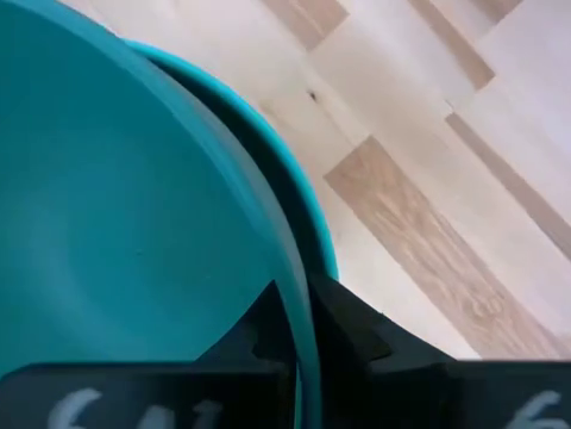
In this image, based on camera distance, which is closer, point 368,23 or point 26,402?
point 26,402

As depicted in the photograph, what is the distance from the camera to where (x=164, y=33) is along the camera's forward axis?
288mm

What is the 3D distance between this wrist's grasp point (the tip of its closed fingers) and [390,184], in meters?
0.19

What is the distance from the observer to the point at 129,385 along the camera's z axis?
34 mm

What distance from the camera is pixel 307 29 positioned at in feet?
0.91

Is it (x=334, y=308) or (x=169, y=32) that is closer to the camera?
(x=334, y=308)

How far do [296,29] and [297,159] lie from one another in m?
0.09

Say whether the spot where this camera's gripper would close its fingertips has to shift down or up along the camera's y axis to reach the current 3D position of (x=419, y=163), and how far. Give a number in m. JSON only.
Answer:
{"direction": "up", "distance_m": 0.056}

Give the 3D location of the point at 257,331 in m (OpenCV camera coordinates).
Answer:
(-0.005, 0.021, 0.068)

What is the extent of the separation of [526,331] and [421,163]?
144 millimetres

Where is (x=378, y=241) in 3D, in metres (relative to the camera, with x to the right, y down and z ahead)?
(0.069, 0.020, 0.290)

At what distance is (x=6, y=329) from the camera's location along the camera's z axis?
0.447 ft

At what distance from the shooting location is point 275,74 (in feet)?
0.93

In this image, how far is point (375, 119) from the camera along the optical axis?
281 mm

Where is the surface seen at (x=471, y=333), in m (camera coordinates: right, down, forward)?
(0.137, 0.088, 0.291)

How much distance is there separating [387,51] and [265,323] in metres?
0.26

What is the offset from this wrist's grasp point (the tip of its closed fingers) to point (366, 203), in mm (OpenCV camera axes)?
(56, -28, 178)

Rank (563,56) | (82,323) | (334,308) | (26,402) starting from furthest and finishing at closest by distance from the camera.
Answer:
(563,56) > (82,323) > (334,308) > (26,402)

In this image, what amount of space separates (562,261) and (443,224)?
0.09m

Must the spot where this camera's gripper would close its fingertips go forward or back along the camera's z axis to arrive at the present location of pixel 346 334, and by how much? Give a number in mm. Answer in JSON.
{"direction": "back", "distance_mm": 41}

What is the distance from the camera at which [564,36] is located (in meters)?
0.26

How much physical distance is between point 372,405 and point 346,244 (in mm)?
239

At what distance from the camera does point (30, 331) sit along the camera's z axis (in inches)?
5.45

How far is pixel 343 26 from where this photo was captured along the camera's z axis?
0.906 feet

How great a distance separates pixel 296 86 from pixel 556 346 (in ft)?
0.87

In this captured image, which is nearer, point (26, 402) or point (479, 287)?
point (26, 402)

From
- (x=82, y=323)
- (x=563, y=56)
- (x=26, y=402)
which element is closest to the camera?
(x=26, y=402)
